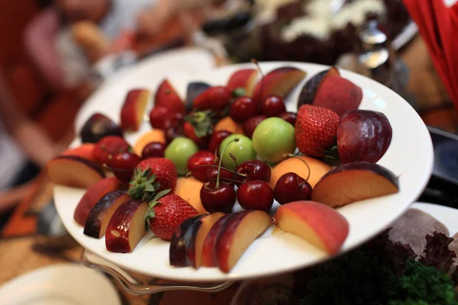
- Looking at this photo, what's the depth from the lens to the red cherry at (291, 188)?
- Roughly 35.3 centimeters.
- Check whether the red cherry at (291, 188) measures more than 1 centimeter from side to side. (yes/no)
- Yes
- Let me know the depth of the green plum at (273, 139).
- Estimated at 39.8 centimeters.
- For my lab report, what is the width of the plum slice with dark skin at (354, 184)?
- 2.4 centimeters
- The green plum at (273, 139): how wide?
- About 3.4 centimeters, judging by the image.
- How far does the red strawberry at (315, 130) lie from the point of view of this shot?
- The depth is 38.0 centimeters.
